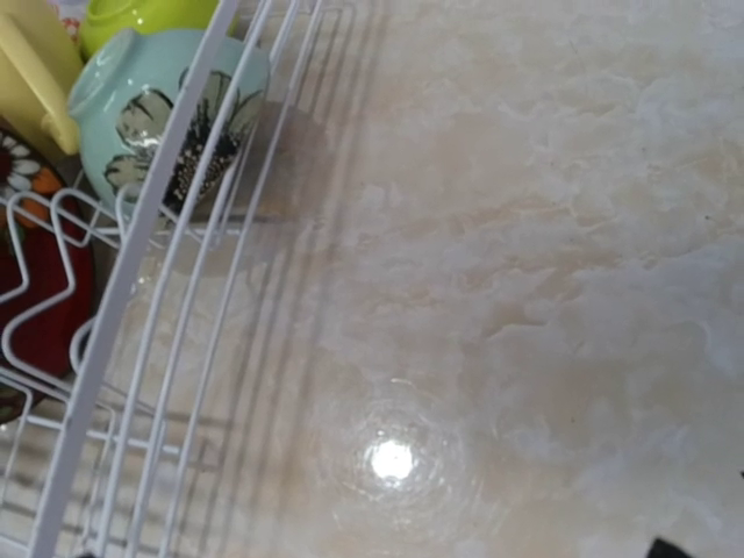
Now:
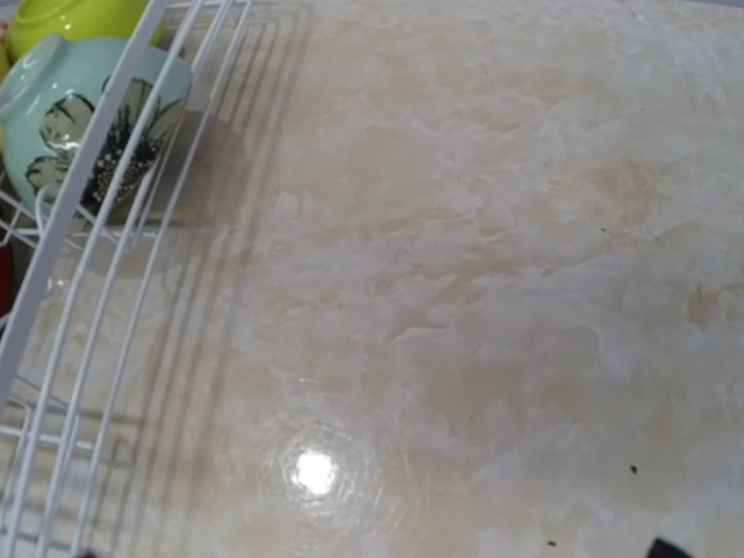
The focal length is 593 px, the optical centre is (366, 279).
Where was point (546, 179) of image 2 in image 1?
[646, 164]
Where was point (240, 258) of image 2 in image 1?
[326, 253]
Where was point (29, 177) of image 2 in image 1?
[108, 176]
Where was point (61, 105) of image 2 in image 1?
[137, 101]
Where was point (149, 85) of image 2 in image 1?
[227, 77]
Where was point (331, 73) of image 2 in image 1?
[413, 58]
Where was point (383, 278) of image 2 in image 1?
[477, 272]
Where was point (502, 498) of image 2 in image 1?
[606, 505]
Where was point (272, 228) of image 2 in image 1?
[359, 221]
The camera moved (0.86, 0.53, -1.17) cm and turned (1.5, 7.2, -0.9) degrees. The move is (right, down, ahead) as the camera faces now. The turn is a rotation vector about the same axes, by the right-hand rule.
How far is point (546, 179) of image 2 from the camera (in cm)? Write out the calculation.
Same point in image 1: (646, 164)
Lens distortion: too large to triangulate
Depth by eye ≈ 30.5 cm
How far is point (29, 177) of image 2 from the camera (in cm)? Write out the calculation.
Same point in image 1: (108, 176)
Lens distortion: too large to triangulate
Depth by eye ≈ 26.0 cm
